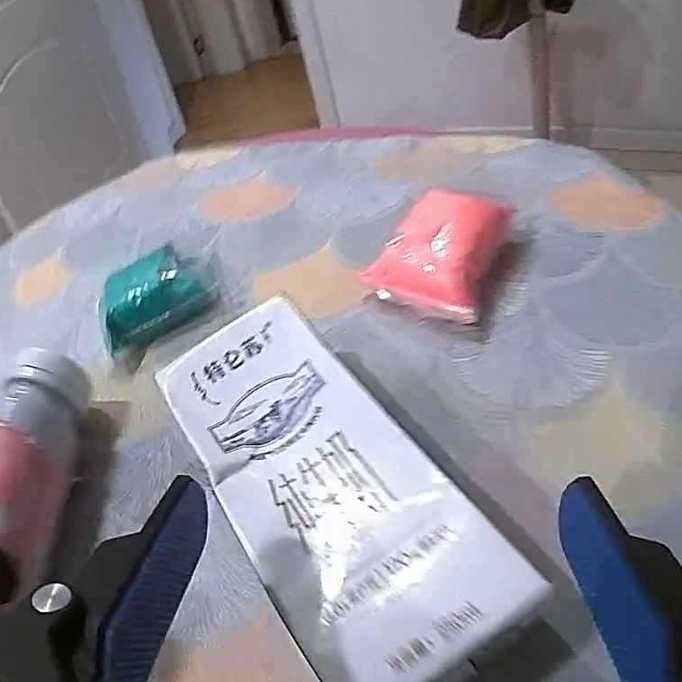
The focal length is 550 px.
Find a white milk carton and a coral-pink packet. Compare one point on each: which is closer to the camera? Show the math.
White milk carton: at (345, 521), depth: about 13.4 cm
Coral-pink packet: at (444, 257), depth: about 21.7 cm
Depths: 13.4 < 21.7
Closer to the camera: white milk carton
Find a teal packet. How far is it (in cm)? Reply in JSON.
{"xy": [158, 296], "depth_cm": 23.5}
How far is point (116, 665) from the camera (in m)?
0.065
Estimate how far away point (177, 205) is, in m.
0.319
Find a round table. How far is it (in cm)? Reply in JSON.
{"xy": [658, 323], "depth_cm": 19.8}
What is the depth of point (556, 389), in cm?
19.0
